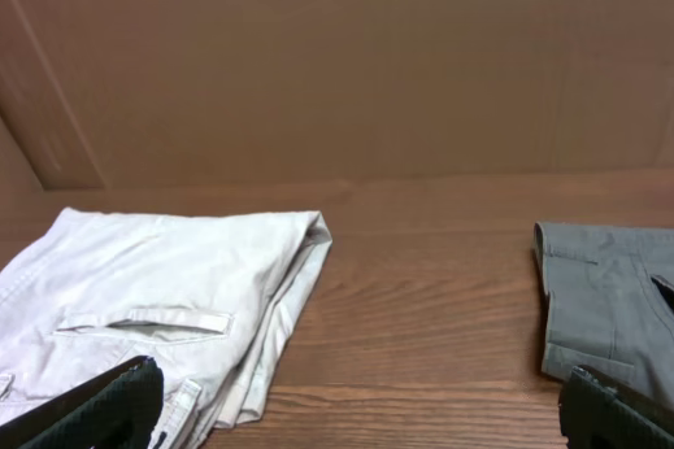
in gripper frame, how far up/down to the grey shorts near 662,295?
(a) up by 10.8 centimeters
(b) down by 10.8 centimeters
(b) down by 10.8 centimeters
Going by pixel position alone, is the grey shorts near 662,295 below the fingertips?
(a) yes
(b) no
(b) no
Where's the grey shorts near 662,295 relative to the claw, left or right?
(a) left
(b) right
(b) right
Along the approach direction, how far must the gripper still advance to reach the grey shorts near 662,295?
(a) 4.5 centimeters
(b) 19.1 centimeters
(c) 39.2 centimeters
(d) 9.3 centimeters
(b) 19.1 centimeters
